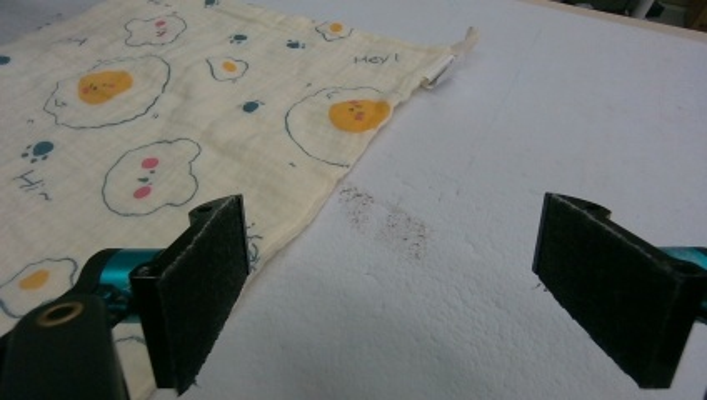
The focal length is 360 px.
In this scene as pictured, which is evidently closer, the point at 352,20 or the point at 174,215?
the point at 174,215

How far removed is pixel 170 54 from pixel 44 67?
0.282 ft

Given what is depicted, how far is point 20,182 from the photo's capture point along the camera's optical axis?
0.606ft

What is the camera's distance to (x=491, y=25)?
0.302 metres

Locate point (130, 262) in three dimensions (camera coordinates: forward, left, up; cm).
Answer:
(7.3, 4.5, -1.3)

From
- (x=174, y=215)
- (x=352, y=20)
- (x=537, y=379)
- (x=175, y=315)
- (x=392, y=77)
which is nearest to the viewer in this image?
(x=175, y=315)

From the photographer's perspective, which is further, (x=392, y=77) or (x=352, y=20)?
(x=352, y=20)

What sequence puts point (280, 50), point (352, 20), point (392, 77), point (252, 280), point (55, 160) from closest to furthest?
point (252, 280) < point (55, 160) < point (392, 77) < point (280, 50) < point (352, 20)

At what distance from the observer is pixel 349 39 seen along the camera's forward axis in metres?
0.285

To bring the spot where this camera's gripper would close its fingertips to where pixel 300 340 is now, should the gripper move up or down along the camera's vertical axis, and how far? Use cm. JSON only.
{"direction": "down", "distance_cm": 4.6}

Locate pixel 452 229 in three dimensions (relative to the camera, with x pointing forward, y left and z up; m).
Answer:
(0.168, -0.046, -0.014)

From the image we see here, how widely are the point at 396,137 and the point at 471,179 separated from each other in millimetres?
49

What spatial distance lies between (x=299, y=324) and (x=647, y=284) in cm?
10.9

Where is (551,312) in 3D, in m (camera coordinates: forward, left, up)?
(0.142, -0.078, -0.045)

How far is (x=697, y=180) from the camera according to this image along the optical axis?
18.9 cm

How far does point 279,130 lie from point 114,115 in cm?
10.4

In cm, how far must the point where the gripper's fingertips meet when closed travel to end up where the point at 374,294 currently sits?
4.7

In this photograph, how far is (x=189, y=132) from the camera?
8.32 inches

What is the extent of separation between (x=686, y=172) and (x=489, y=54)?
0.145 m

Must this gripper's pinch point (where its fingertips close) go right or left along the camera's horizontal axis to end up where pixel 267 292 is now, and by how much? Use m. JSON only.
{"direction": "left", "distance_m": 0.043}

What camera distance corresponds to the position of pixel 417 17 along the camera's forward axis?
31.2 cm

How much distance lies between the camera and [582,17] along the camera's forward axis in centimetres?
31.4

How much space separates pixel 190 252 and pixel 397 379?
0.089m

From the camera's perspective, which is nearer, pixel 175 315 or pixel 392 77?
pixel 175 315

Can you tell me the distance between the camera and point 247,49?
275 mm

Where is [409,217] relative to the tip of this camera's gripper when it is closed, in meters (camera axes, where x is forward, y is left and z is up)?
(0.059, -0.018, -0.002)

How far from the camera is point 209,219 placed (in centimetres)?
8.3
